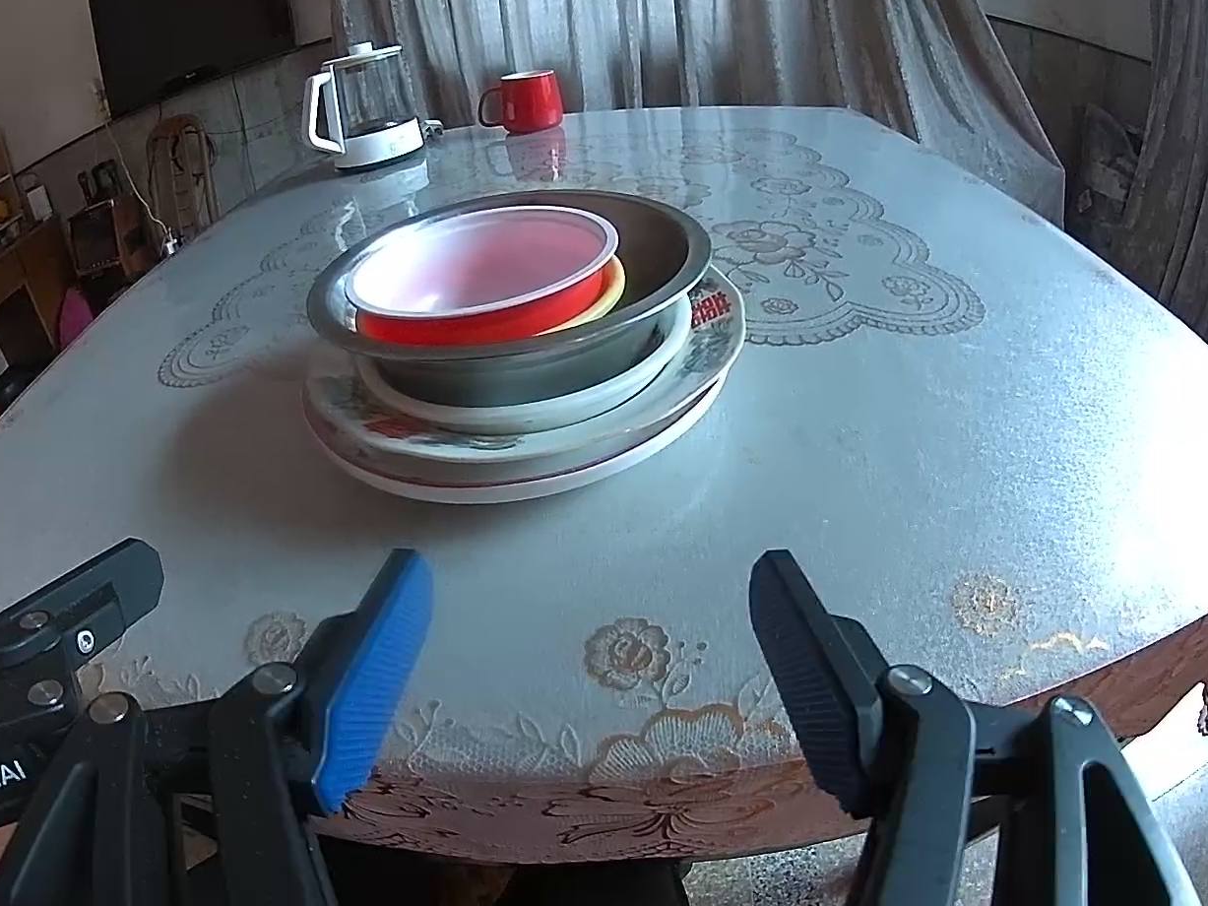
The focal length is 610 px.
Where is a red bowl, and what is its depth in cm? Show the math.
Position in the image: (540, 315)
Edges: (368, 336), (600, 296)
Size in the image = √((600 - 368)² + (336 - 296)²) = 235 px
Actual size ≈ 8.7 cm
Depth = focal length · actual size / size in the image = 610 · 8.7 / 235 = 22.6 cm
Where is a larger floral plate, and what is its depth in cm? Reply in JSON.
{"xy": [337, 399], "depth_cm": 23.3}
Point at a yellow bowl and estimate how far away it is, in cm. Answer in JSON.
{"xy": [615, 271], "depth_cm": 23.5}
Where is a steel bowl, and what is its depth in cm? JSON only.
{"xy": [665, 252], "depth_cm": 25.8}
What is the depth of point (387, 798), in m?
0.159
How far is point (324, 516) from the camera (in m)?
0.236
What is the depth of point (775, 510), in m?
0.219
